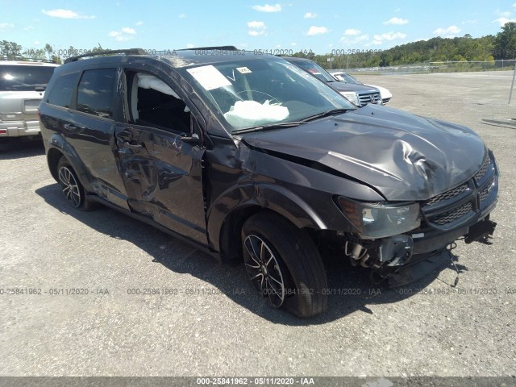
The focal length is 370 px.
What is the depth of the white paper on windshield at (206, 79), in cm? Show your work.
Edge pixels: (186, 69), (231, 84)
Physical size: about 40.0 cm
Size in pixels = sqrt((231 - 186)^2 + (84 - 69)^2) = 47 px
Depth = focal length * physical size / size in pixels = 370 * 40.0 / 47 = 314.9 cm
